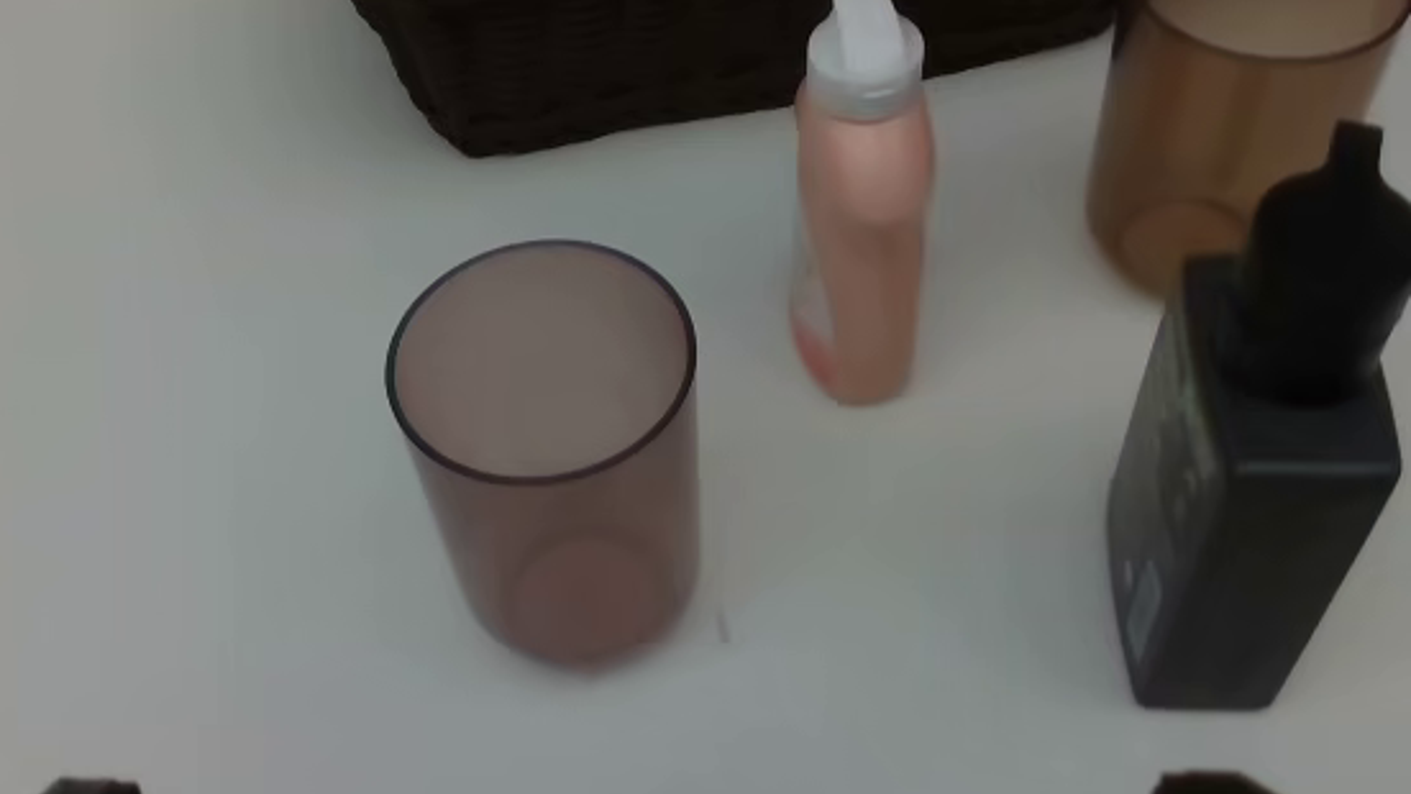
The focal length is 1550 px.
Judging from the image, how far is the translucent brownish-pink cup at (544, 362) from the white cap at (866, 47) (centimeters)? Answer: 11
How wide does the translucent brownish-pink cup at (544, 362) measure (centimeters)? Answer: 6
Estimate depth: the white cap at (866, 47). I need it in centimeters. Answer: 37
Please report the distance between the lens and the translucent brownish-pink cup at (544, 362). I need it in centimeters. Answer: 38
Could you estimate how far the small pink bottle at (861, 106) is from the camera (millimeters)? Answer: 370
